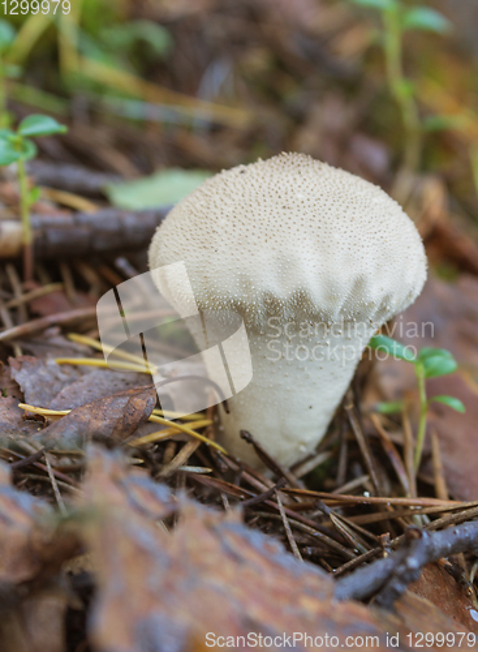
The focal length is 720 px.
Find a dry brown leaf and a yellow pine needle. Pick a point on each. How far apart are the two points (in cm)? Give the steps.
Dry brown leaf: pixel (102, 419), depth ~ 11.7 cm
Yellow pine needle: pixel (151, 419), depth ~ 12.7 cm
Offset across the image ~ 0.7 cm
Depth offset = 12.7 - 11.7 = 1.0 cm
Distance = sqrt(offset across the image**2 + depth offset**2) = sqrt(0.7**2 + 1.0**2) = 1.2 cm
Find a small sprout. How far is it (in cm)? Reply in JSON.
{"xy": [422, 372], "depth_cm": 13.9}
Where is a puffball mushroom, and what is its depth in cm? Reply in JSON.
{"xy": [293, 284], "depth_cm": 11.1}
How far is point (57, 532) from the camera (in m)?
0.09
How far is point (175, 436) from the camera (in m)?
0.13
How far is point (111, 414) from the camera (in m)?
0.12
